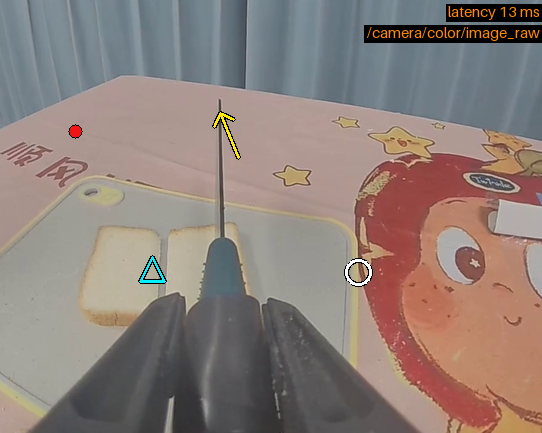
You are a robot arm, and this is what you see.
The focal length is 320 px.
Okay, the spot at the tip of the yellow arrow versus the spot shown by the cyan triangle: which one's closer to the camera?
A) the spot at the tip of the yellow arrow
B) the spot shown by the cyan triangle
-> B)
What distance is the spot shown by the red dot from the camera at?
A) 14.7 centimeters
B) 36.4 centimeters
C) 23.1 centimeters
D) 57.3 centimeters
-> B)
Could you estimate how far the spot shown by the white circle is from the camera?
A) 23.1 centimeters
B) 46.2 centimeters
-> A)
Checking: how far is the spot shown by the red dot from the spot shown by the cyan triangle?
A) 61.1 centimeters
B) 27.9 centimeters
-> B)
